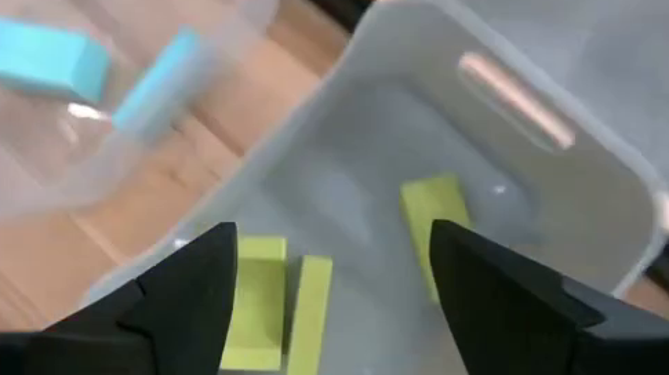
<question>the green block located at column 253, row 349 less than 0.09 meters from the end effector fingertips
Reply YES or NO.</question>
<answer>NO</answer>
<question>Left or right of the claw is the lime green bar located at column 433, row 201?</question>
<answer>right</answer>
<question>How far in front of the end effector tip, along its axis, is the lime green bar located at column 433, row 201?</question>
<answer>4.4 inches</answer>
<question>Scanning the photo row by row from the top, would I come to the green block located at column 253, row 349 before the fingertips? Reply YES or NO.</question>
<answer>NO</answer>
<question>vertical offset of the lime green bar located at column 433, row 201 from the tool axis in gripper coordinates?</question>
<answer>down: 1.7 inches</answer>
